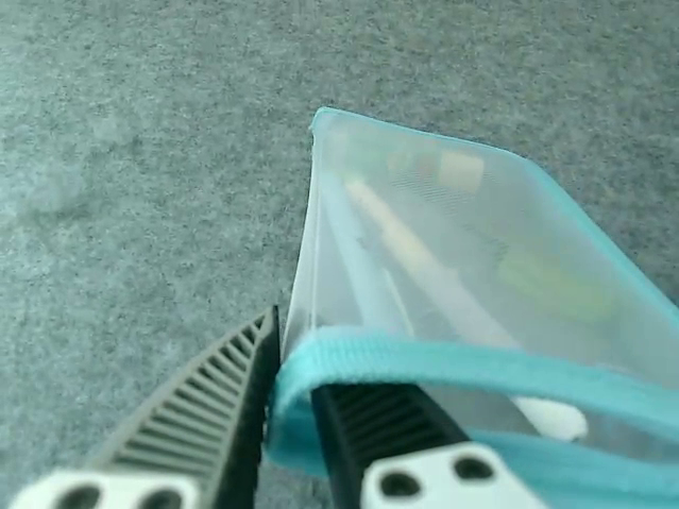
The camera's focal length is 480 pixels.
<question>Can you tell me whether the spot at (658, 157) or the spot at (621, 290) is closer to the camera?</question>
<answer>the spot at (621, 290)</answer>
<question>I'm trying to figure out how much farther back the spot at (514, 135) is than the spot at (544, 277). Any idea? I need it in centimeters. Round it. Say it as you would aloud.</question>
<answer>seven centimetres</answer>
<question>I need to know: is the spot at (655, 109) nearer the camera than the spot at (159, 318) is?</question>
<answer>no</answer>
<question>Give me the depth of the spot at (428, 433). I need it in centimeters. Round it. Say it as you would aloud.</question>
<answer>eight centimetres</answer>
<question>Measure the straight-line distance from the spot at (159, 318) to the spot at (658, 157). I need it in centimeters. Round it. Say it as you would aloud.</question>
<answer>thirty centimetres</answer>
<question>distance from the spot at (655, 109) to the spot at (514, 135)? I need it in centimeters. Round it. Say it as you would aloud.</question>
<answer>ten centimetres</answer>
